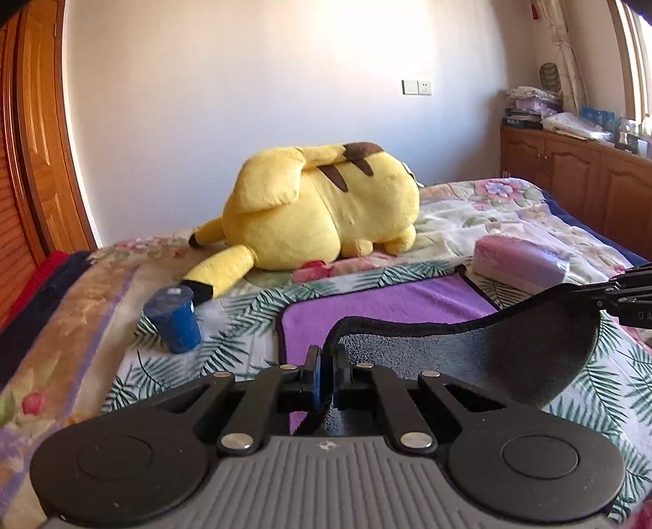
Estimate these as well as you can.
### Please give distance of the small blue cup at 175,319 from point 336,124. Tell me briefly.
Roughly 54.2 inches in a straight line.

